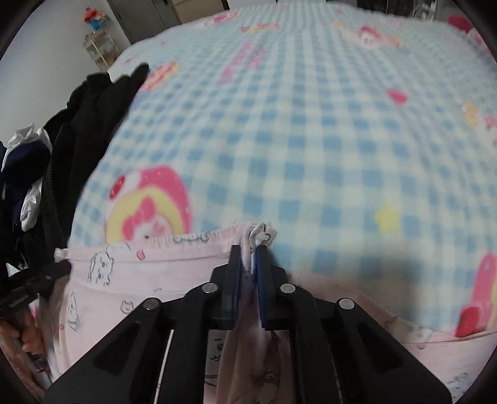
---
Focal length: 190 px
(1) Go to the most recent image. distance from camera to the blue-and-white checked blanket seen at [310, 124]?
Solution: Roughly 0.142 metres.
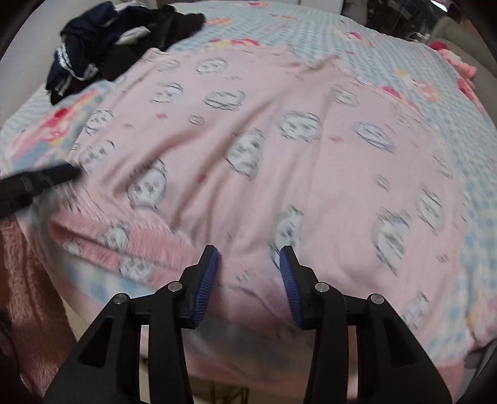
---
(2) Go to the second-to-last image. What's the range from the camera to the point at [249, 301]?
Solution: About 0.090 metres from the camera.
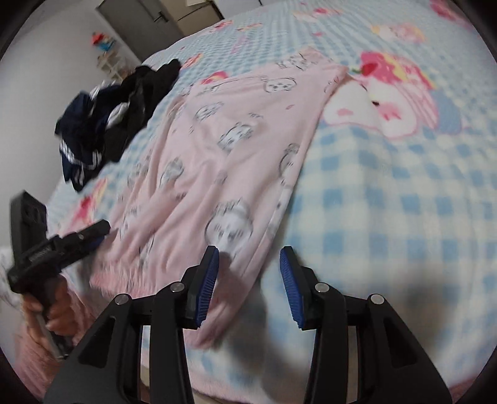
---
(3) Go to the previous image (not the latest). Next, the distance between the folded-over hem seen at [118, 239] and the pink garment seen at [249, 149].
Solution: I'd say 0.122 metres.
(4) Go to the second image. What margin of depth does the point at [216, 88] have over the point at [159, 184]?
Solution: The gap is 0.061 metres.
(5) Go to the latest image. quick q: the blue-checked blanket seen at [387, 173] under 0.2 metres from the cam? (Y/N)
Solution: Y
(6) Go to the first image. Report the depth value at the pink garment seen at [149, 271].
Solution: About 0.108 metres.
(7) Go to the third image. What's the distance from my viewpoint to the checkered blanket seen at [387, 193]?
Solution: It's about 0.098 metres away.
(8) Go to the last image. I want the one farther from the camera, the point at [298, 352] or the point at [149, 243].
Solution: The point at [149, 243] is the farther one.
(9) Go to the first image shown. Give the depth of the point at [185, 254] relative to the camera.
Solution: Looks like 0.110 metres.
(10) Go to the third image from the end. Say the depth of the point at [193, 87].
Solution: Somewhere near 0.231 metres.
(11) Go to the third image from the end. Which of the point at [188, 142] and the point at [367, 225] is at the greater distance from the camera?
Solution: That would be the point at [188, 142].
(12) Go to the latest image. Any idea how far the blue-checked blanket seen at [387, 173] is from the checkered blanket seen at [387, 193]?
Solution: Estimated: 0.015 metres.
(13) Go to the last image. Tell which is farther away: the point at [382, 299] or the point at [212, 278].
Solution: That would be the point at [212, 278].
